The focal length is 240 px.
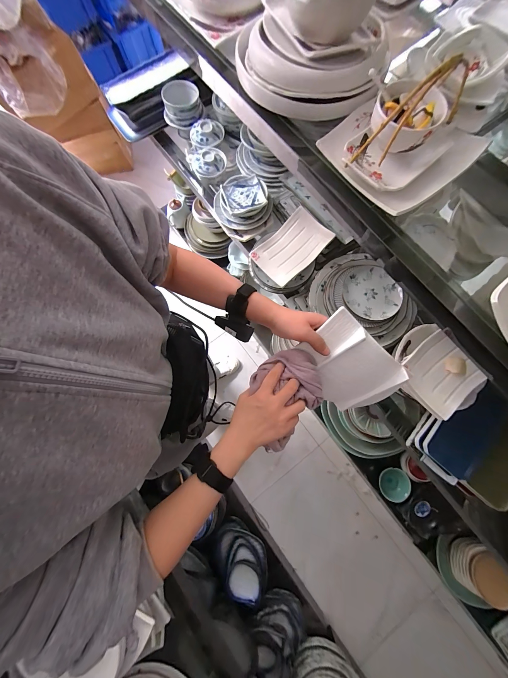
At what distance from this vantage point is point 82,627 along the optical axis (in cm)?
21.2

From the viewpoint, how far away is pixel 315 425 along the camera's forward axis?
1.347m

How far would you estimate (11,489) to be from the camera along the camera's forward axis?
0.518 feet

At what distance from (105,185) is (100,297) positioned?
4.80 inches

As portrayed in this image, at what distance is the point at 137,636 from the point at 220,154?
1.350 metres

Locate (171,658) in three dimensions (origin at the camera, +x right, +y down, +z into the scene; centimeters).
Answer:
(-21.3, 82.8, 62.6)

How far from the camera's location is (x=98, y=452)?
221mm

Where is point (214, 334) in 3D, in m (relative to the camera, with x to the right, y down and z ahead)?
(-0.221, -0.025, 1.343)

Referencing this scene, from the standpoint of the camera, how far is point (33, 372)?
6.49 inches

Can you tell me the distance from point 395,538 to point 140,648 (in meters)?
1.251

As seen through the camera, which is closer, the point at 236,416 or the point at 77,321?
the point at 77,321

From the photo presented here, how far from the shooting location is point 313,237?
713mm

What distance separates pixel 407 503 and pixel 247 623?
83.7 centimetres

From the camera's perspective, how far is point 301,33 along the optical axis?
1.499 feet

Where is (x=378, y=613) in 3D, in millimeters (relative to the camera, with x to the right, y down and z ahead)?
(588, 1295, 1136)

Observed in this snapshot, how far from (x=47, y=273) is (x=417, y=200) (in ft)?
1.862

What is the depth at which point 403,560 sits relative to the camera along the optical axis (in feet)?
3.891

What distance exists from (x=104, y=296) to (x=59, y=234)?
0.060 metres

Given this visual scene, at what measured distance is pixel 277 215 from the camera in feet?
2.879

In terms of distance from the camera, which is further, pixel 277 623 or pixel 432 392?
pixel 277 623

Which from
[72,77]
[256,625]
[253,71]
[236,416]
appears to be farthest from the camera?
[72,77]

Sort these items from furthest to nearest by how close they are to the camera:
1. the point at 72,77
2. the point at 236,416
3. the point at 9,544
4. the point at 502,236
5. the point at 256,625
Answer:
the point at 72,77, the point at 256,625, the point at 502,236, the point at 236,416, the point at 9,544

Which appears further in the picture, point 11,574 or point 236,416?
point 236,416
